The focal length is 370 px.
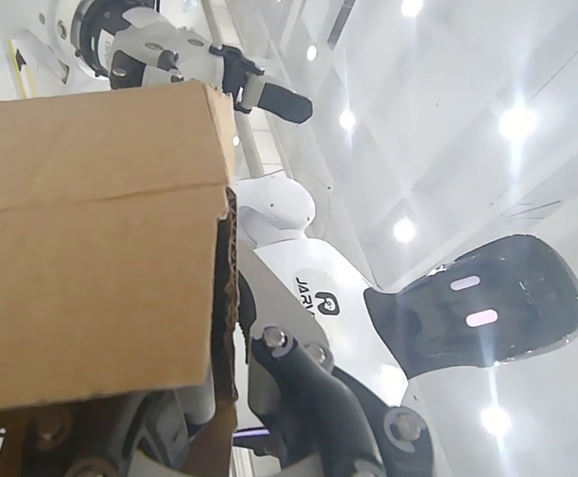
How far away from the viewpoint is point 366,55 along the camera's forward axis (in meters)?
4.964

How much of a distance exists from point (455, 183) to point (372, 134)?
1.233m

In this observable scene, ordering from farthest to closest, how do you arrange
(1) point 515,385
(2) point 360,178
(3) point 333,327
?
(2) point 360,178
(1) point 515,385
(3) point 333,327

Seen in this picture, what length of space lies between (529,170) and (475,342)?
3951 mm

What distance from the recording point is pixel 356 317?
1.572 feet

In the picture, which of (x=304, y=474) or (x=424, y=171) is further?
(x=424, y=171)

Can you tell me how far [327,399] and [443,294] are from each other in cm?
52.6

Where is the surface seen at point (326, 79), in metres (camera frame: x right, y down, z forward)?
(0.548, -2.361, 5.545)

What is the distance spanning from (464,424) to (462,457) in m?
0.364

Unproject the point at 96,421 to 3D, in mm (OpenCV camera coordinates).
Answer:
(-36, 35, 63)

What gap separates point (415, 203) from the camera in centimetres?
458.2

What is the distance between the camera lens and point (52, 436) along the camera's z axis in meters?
0.062

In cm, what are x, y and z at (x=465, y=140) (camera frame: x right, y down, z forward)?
(189.4, -105.5, 422.9)

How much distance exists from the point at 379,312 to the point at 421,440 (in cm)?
46.7

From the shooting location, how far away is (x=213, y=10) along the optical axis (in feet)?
21.066

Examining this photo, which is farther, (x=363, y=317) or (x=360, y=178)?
(x=360, y=178)

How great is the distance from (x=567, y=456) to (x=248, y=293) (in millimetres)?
4258

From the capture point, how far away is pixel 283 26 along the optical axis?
5993 millimetres

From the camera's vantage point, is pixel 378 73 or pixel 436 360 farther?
pixel 378 73

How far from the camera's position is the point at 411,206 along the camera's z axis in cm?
460.4

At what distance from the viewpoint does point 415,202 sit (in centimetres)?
458.2

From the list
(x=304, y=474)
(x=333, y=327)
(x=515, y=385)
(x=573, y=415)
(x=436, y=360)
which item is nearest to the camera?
(x=304, y=474)

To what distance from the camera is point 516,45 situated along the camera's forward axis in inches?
145.22
